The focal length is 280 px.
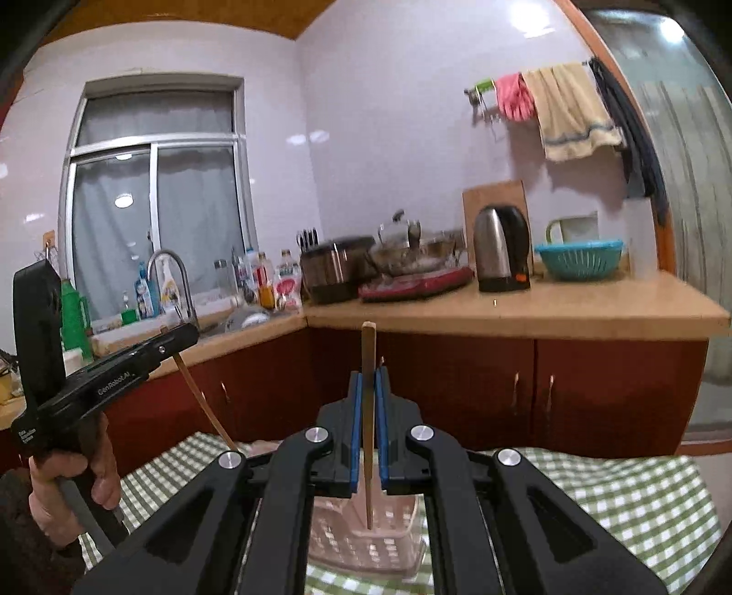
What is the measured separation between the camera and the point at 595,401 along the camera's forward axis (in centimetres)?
36.7

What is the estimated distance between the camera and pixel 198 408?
664 millimetres

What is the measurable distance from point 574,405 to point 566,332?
6.07 inches

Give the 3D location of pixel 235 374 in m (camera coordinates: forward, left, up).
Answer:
(0.759, 0.396, -0.193)

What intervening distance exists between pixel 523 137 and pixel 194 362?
1304 millimetres

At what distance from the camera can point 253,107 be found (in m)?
1.297

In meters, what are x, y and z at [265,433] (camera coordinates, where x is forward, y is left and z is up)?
(0.810, 0.333, -0.404)

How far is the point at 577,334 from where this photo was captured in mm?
367

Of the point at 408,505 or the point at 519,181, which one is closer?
the point at 408,505

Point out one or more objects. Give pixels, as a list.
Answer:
- green checked cloth (618,494)

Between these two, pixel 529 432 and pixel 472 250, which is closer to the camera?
pixel 529 432

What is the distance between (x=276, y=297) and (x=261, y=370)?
17.80 inches

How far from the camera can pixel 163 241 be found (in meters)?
1.166

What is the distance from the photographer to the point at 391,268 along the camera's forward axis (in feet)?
2.909

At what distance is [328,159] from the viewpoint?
1499 millimetres

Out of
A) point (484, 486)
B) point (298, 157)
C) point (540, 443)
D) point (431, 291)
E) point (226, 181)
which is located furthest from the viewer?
point (298, 157)

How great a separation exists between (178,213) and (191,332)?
148.1 centimetres

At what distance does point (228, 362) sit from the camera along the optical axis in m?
0.746
